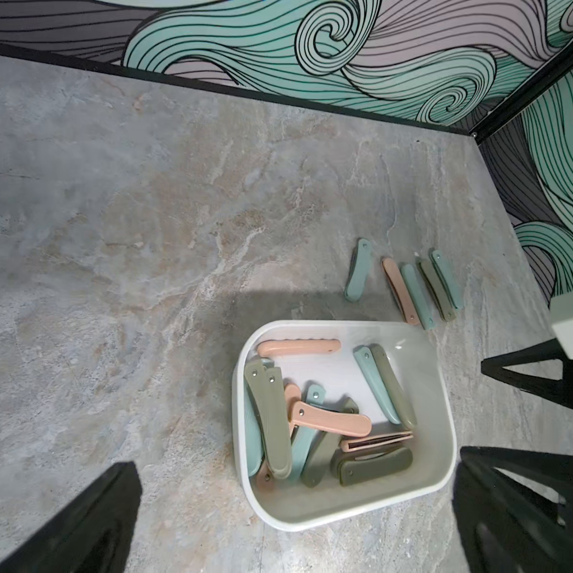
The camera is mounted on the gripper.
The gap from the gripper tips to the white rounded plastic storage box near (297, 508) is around 24 cm.
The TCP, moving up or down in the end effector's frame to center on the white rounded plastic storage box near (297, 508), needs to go 21 cm down.
